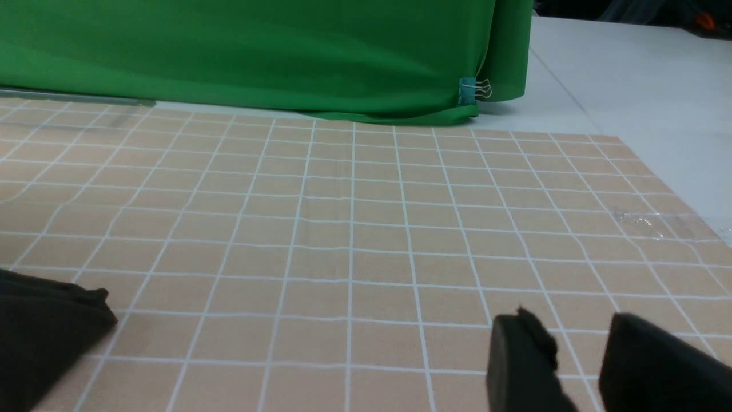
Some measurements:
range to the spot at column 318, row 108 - 0.632 metres
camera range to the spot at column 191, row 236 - 0.405 metres
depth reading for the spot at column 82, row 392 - 0.281 metres
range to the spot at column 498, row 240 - 0.427 metres
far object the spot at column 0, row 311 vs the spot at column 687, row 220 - The spot at column 687, row 220
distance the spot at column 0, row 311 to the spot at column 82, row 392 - 0.059 metres
